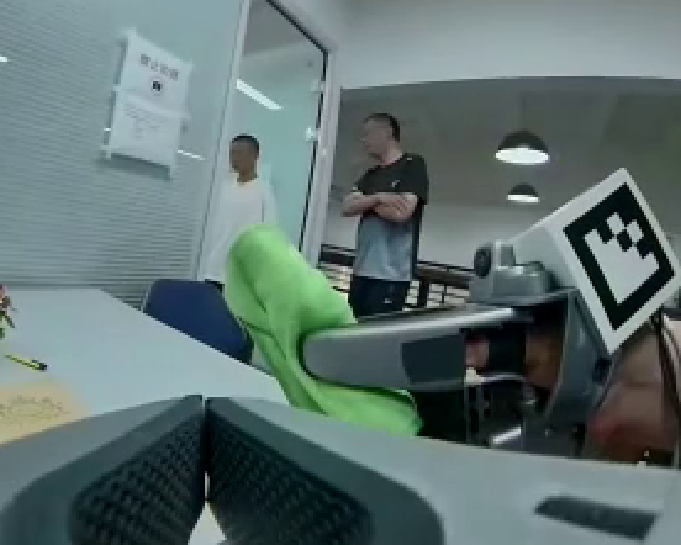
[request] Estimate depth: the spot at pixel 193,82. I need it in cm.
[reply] 132.5 cm.
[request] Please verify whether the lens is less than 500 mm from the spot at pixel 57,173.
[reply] no
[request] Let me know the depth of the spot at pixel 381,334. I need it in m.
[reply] Its depth is about 0.182 m.
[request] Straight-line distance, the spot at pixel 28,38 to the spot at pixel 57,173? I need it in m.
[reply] I'd say 0.450 m.
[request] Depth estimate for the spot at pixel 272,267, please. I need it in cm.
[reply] Approximately 20.2 cm.
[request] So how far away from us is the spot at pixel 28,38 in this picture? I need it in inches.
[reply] Maybe 27.1 in.
